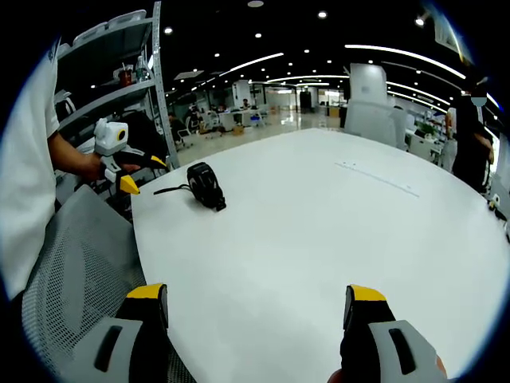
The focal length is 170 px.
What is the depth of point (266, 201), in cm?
34.4
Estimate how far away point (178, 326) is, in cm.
13.9
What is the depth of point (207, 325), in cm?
14.3
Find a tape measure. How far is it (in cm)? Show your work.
Location: (205, 185)
Opposite edges: (195, 164), (214, 209)
Size in pixels = sqrt((214 - 195)**2 + (209 - 164)**2) = 49 px
Actual size ~ 10.6 cm
Depth = focal length * actual size / size in pixels = 170 * 10.6 / 49 = 36.8 cm
